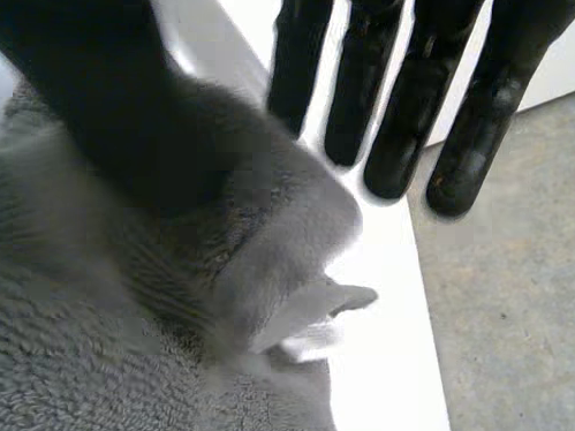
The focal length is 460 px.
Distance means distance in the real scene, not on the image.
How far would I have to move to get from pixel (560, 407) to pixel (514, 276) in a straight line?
Estimated: 182 mm.
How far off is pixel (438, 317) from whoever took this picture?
The camera is 655 mm from pixel (438, 317).
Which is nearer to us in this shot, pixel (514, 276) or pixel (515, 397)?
Pixel (515, 397) is closest.
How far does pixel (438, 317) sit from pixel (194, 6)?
538 mm
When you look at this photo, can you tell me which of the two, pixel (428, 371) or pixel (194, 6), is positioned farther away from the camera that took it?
Pixel (428, 371), by depth.
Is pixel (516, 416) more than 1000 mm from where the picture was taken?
Nope
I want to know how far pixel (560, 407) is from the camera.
Roughly 514 mm.
